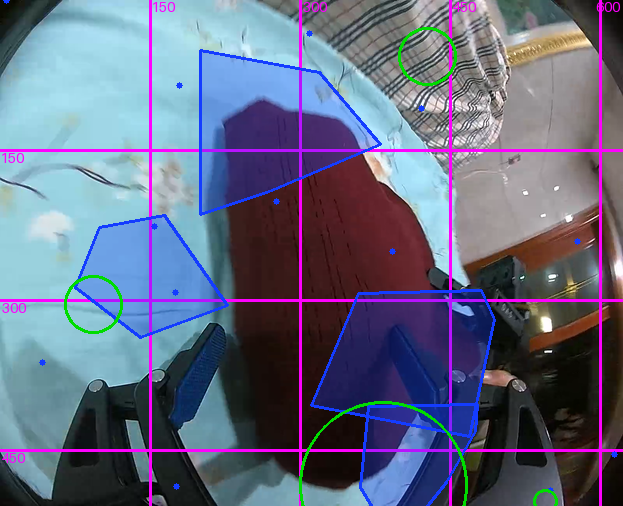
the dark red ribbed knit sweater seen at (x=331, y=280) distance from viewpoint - 11.7 cm
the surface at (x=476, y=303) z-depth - 17.4 cm
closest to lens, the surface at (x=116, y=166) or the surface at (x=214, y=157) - the surface at (x=116, y=166)
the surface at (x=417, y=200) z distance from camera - 41.5 cm
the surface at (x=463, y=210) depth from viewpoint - 133.6 cm
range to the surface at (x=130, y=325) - 9.4 cm
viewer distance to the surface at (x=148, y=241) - 11.2 cm
